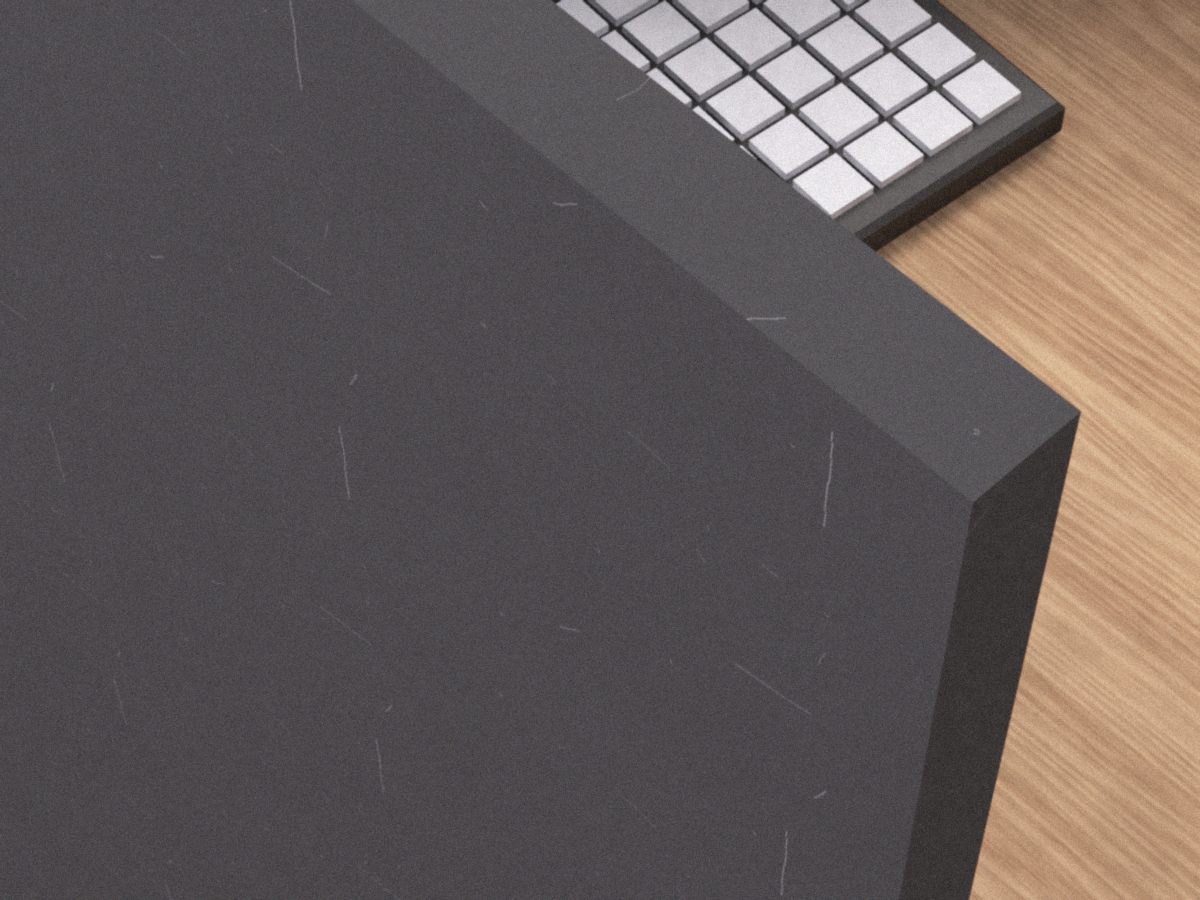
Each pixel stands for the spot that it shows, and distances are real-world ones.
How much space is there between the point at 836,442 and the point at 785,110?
48.6cm

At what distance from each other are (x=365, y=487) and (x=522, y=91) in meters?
0.134

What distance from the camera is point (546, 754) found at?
529 millimetres

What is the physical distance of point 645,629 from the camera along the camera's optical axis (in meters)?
0.462

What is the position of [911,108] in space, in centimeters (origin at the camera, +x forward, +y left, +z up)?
(85.2, -8.9, 9.8)

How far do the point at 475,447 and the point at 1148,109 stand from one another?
0.453 meters

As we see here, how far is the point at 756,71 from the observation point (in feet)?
2.823

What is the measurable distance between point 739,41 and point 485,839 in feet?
1.147

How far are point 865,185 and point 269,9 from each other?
42.0 cm

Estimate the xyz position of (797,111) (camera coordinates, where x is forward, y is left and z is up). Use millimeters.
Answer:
(855, -57, 97)

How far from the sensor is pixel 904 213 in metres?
0.837

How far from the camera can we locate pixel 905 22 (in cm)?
87.1

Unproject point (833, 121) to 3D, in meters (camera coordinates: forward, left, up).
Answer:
(0.849, -0.067, 0.094)

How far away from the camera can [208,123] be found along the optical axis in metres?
0.476

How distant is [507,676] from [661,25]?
387 millimetres

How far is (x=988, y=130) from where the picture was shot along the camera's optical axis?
0.851 metres

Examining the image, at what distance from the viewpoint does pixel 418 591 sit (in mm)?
530

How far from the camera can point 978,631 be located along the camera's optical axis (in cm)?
39.6
